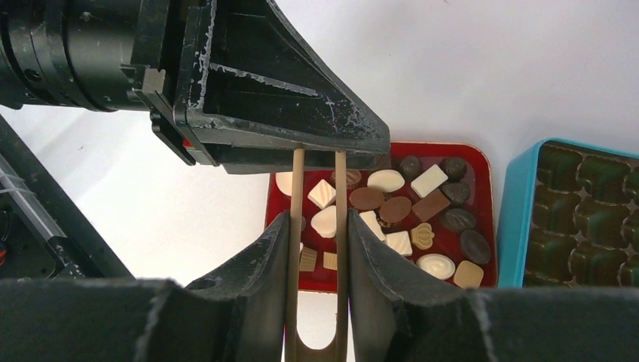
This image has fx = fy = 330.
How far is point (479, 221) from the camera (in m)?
0.345
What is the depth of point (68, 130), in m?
0.428
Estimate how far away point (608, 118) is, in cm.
37.8
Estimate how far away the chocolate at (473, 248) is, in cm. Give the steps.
Real span: about 2.7 cm
Edges: (465, 257), (484, 238)
Span in the image = sqrt((484 - 465)^2 + (257 - 238)^2) = 27 px
Distance = focal length * real span / span in the image = 330 * 2.7 / 27 = 33.0 cm
